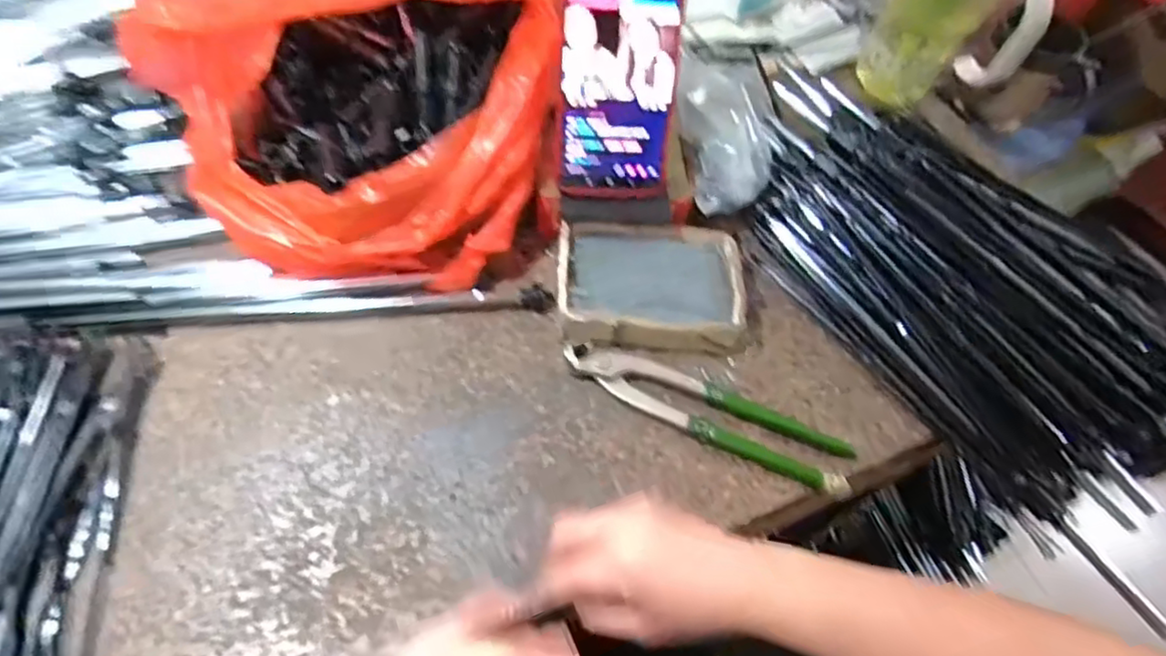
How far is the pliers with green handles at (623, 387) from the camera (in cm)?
45.6
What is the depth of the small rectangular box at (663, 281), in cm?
49.1
